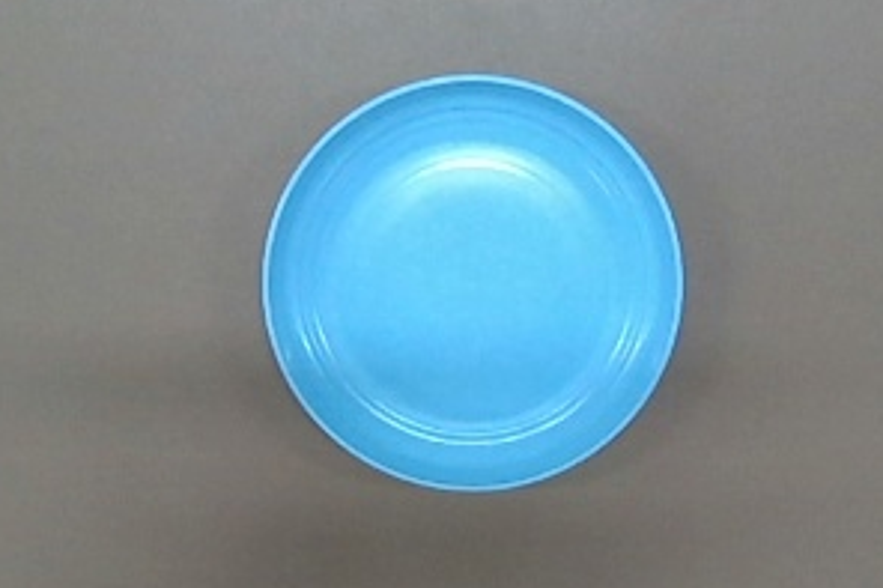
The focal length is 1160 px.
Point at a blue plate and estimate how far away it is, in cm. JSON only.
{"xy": [475, 258], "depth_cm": 55.8}
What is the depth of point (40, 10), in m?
0.537
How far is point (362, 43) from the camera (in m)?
0.541
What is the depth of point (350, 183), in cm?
54.7
